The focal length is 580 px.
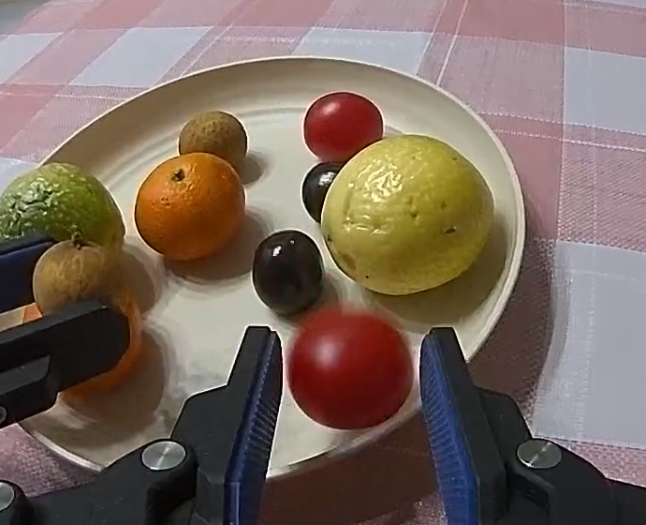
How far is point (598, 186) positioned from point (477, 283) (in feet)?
0.263

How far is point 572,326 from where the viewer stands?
170 mm

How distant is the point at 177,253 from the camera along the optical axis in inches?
7.69

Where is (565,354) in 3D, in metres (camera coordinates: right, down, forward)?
(0.074, 0.029, 0.164)

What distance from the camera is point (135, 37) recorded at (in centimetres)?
36.6

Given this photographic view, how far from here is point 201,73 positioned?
0.838 feet

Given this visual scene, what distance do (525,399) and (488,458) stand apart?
0.086 metres

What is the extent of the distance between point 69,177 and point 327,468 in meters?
0.125

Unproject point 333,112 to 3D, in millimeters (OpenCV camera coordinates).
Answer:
(4, -58, 217)

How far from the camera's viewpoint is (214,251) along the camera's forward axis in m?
0.210

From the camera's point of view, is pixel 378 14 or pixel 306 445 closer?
pixel 306 445

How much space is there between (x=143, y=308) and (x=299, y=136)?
10.2 centimetres

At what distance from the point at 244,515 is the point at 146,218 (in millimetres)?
135

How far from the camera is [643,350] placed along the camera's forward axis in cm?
15.9

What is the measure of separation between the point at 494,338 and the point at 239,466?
0.373 feet

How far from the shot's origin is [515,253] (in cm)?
15.7

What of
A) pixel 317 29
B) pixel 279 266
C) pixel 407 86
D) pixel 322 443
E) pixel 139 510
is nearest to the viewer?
pixel 139 510

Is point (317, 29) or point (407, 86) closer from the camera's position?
point (407, 86)

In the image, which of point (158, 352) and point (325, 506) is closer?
point (325, 506)

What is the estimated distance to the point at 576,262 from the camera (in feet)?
0.611

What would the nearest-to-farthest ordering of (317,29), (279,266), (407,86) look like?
(279,266) → (407,86) → (317,29)

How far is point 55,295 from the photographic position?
129mm

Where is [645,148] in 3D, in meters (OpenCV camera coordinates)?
(0.140, -0.047, 0.218)
